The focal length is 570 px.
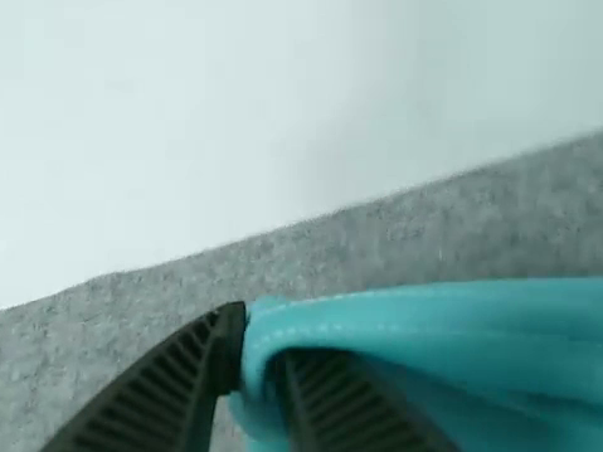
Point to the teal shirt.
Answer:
(487, 359)

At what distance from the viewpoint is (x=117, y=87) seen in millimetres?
220

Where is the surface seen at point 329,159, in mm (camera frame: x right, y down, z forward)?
(13, -30, 259)

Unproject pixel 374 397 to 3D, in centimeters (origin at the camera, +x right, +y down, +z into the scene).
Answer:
(1.3, 3.0, 9.9)

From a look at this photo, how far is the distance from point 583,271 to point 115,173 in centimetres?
20.0

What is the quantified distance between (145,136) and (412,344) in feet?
0.536

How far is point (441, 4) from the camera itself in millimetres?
212

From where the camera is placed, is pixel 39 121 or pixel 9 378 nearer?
pixel 39 121

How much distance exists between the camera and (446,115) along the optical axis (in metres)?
0.250

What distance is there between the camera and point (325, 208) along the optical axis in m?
0.279

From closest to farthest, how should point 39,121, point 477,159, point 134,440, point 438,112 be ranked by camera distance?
point 134,440
point 39,121
point 438,112
point 477,159

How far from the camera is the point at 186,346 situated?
11.6 cm

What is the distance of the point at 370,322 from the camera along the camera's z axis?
0.372 feet

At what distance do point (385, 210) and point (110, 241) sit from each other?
0.136 m

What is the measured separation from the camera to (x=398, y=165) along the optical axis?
0.874 ft

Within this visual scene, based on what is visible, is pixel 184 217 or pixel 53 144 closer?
pixel 53 144

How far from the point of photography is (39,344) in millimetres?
278

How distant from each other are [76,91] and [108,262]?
10.1 cm
